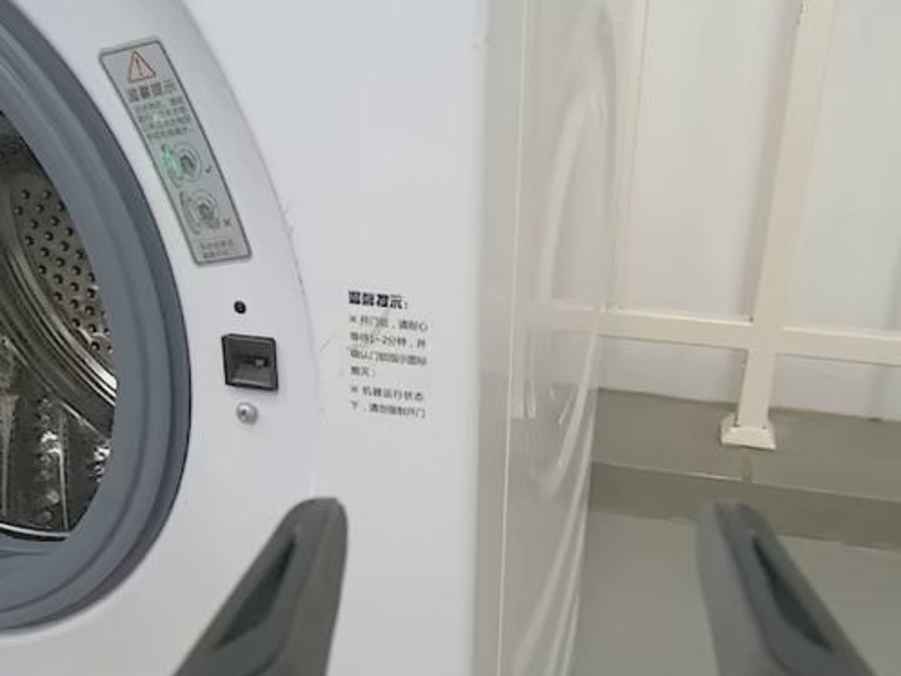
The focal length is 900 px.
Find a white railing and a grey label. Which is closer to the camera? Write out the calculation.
White railing: pixel (763, 338), depth: about 110.0 cm
Grey label: pixel (142, 75), depth: about 31.8 cm
Compare the depths: 31.8 < 110.0
Answer: grey label
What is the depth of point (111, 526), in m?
0.394
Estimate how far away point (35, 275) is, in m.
0.769
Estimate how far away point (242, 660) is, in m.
0.079
